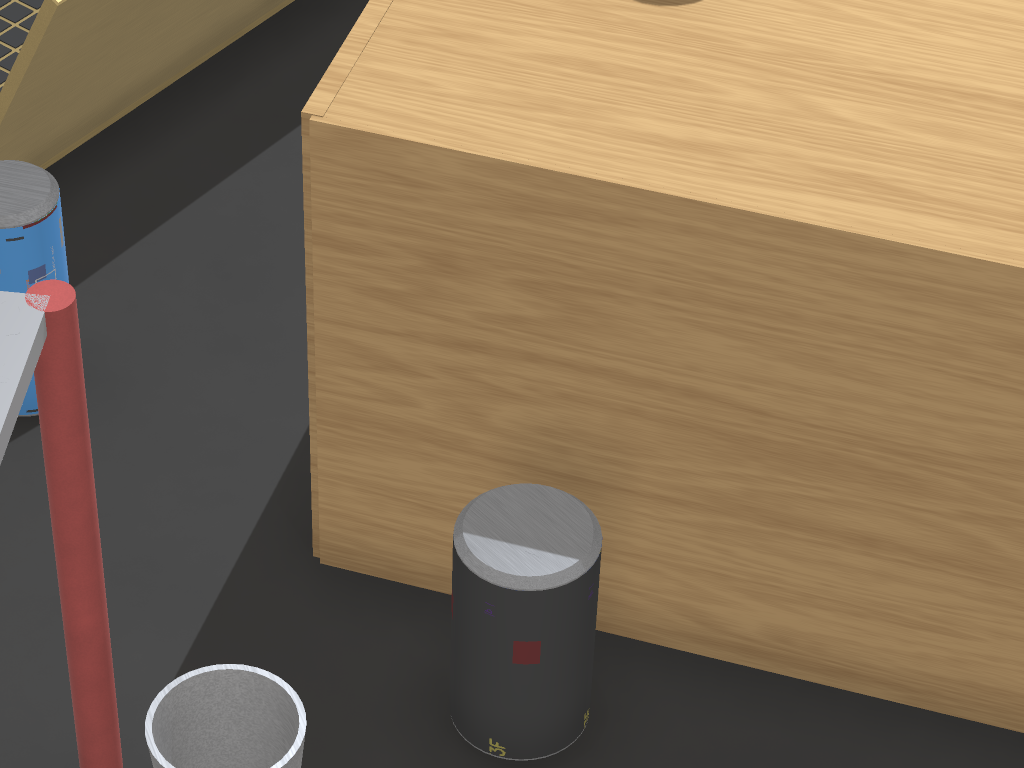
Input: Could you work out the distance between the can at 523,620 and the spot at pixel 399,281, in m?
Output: 0.16 m
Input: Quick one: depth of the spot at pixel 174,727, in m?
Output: 1.18 m
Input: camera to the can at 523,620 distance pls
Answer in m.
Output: 1.20 m
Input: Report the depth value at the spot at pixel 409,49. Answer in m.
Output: 1.22 m
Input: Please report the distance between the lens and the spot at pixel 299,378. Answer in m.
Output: 1.46 m
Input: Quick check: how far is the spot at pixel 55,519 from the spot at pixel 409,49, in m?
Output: 0.27 m
